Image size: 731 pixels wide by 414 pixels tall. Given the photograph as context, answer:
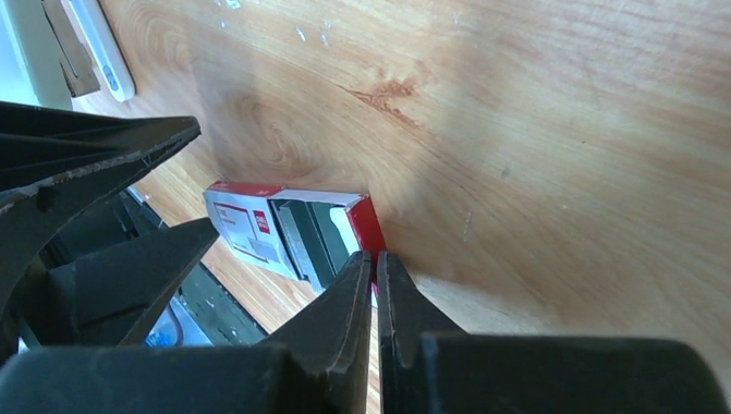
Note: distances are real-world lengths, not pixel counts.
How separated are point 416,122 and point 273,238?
94 mm

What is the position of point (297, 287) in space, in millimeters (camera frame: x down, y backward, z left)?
(39, -229, 33)

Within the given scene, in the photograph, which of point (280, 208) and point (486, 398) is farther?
point (280, 208)

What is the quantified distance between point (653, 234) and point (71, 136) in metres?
0.206

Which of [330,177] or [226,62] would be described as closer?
[330,177]

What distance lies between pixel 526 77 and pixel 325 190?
9.2cm

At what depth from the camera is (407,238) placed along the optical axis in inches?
5.57

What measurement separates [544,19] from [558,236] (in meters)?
0.045

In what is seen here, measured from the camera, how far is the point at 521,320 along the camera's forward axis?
120 mm

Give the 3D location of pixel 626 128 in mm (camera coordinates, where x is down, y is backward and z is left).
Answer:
(-13, -78, -45)

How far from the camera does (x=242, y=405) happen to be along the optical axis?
0.103 ft

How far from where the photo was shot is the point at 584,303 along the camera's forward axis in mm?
102

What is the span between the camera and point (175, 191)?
1.056 feet

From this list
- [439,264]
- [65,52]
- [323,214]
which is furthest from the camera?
[65,52]

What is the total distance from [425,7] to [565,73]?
3.4cm

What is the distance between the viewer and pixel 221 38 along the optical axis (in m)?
0.175

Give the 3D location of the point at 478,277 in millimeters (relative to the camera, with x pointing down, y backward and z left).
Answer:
(19, -124, -30)

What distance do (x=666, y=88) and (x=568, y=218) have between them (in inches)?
1.27

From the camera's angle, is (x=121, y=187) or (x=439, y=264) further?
(x=121, y=187)

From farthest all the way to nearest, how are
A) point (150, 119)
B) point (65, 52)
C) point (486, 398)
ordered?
point (65, 52) → point (150, 119) → point (486, 398)

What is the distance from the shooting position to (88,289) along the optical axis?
0.690 ft

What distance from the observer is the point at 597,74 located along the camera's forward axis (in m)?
0.078

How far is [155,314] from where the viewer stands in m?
0.208
